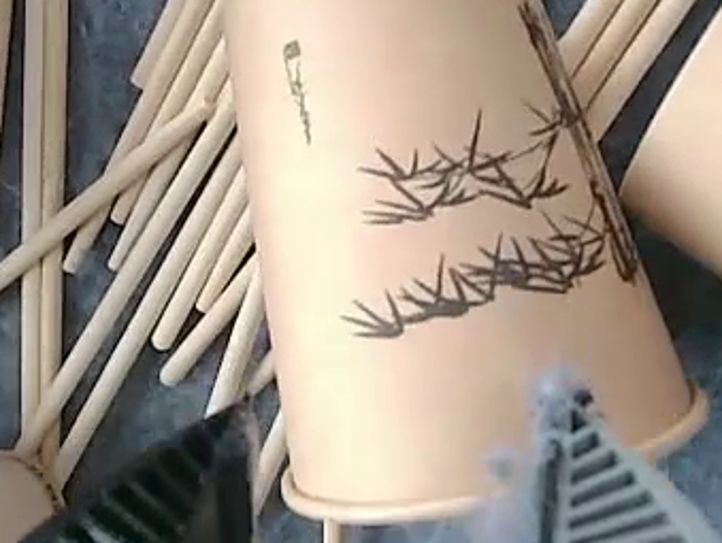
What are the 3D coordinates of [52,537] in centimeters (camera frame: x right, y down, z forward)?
(-3.3, 2.8, 10.0)

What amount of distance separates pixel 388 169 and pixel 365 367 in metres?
0.03

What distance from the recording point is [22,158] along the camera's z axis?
24.4 centimetres

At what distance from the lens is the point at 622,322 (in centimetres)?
14.9

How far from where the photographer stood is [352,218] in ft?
0.48

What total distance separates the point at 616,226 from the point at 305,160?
50 mm

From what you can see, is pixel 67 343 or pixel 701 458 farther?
pixel 67 343

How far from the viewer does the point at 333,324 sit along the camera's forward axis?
150mm

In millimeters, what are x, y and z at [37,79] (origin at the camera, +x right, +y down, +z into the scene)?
(-80, -48, 233)

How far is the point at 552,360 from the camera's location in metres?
0.14

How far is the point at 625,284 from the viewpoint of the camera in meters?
0.15

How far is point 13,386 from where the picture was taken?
10.09 inches

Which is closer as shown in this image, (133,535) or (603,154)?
(133,535)

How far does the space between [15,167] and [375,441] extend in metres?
0.14

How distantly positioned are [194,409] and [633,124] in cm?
12.3

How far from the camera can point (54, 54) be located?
231 millimetres

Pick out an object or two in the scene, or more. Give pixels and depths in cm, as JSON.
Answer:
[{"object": "chopsticks", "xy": [39, 88], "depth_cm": 23.3}, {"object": "cup", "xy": [452, 192], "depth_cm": 14.4}]

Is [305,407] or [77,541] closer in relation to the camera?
[77,541]
